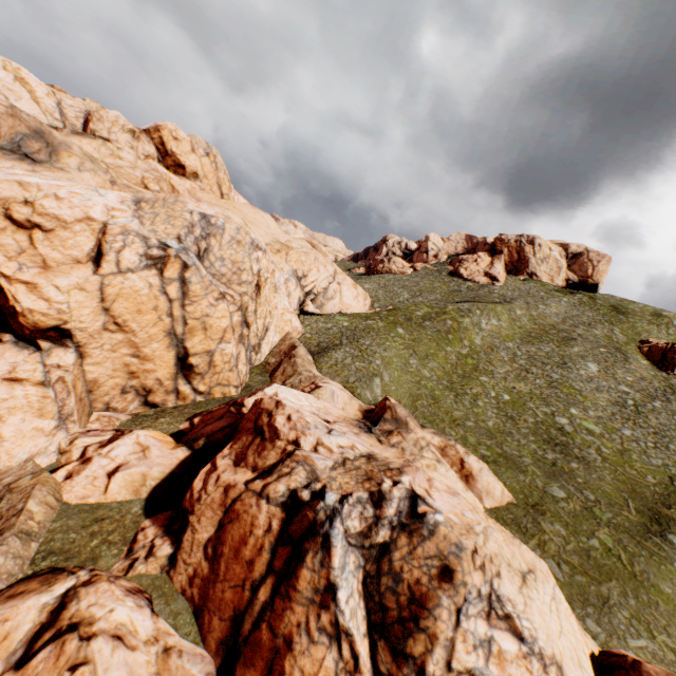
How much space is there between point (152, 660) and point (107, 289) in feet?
60.7

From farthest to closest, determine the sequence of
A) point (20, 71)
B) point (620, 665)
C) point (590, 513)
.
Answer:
point (20, 71)
point (590, 513)
point (620, 665)

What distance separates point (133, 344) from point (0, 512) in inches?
423

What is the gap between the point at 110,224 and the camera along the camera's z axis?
69.0 feet

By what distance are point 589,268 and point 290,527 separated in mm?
92486

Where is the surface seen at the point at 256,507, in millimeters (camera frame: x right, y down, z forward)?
(-3381, 7002, 13961)

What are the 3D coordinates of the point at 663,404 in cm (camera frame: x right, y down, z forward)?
(3986, 807, 4134)

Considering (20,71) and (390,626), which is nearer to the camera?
(390,626)

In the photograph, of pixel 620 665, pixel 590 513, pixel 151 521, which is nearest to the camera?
pixel 620 665

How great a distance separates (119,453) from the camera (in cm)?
1878

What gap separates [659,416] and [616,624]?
108ft

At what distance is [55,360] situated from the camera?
1969 cm

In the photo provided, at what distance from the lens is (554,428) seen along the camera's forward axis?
34031 mm

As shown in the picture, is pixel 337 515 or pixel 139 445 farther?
pixel 139 445

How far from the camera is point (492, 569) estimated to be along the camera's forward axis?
11.5 metres

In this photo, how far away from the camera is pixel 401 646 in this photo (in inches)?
405

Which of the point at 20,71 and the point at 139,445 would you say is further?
the point at 20,71

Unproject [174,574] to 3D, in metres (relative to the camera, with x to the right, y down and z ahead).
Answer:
(-6.74, 9.75, 13.96)

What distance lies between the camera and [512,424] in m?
34.0

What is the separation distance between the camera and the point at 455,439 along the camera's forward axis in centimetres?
2986

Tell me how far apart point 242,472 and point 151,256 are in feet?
50.5

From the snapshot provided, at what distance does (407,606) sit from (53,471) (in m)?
18.8

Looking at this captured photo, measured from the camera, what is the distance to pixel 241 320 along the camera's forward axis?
28.7 m
